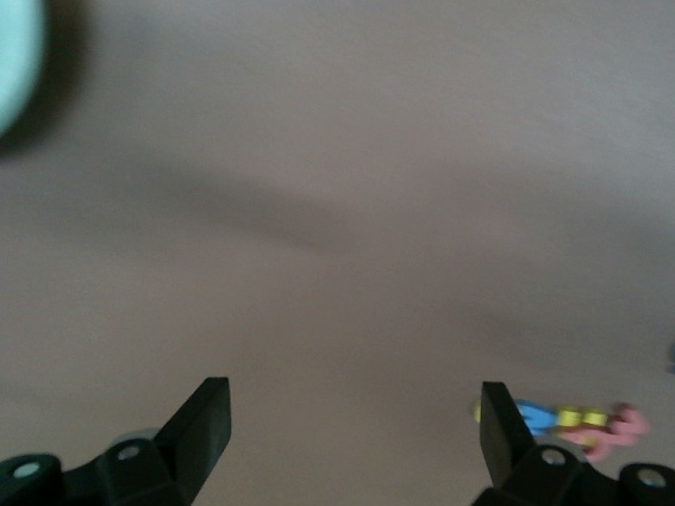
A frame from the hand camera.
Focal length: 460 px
Query: Based on the hand-eye camera, up or down to aim at the mint green plate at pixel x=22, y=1? Tell me briefly.
Result: Direction: up.
Query: You're trying to reach the mint green plate. Move left or right? Tell me briefly.
Result: Confirmed: left.
Query: If we only count the gripper's forward direction, how far is the mint green plate from the fingertips? Tell me briefly.
Result: Something like 9.5 centimeters.
